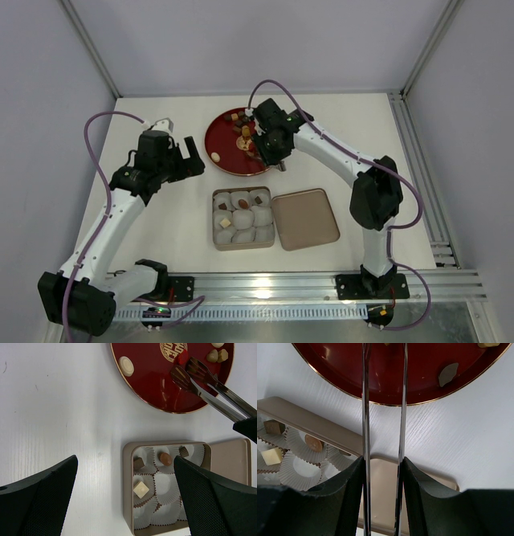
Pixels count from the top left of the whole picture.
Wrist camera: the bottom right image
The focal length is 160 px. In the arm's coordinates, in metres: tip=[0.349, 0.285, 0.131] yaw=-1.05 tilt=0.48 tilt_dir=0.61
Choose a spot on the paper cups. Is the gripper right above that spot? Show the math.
Paper cups: at (301, 468)
Going straight down, the gripper lands at: (387, 423)
Gap right in the picture ≈ -0.156 m
Gap up in the picture ≈ -0.088 m
Picture right, in the arm's axes = (cos(yaw), sin(yaw)) = (cos(-1.05), sin(-1.05)) = (0.498, -0.867)
Picture up, in the arm's axes = (-sin(yaw), cos(yaw)) = (0.867, 0.498)
Move = gap right × picture right + gap up × picture up = -0.156 × (0.498, -0.867) + (-0.088) × (0.867, 0.498) = (-0.154, 0.091) m
Target = tip + move = (0.349, 0.285) + (-0.154, 0.091) = (0.195, 0.376) m
Distance to move = √((-0.154)² + 0.091²) = 0.179 m
Lined up (within 0.02 m)? 0.179 ≥ 0.02, so no
